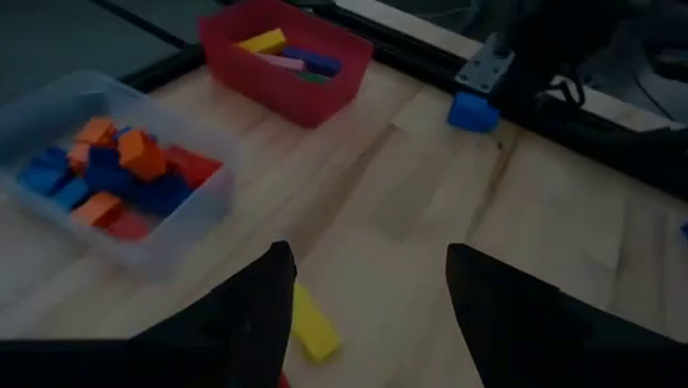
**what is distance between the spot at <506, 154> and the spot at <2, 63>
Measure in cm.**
Around 228 centimeters.

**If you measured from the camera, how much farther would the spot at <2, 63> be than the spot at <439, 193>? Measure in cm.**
Around 136 centimeters.

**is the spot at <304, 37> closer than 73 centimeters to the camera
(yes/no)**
Yes.

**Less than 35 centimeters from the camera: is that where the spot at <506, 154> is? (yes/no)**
No.

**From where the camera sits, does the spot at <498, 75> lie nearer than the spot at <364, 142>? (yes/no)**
No.

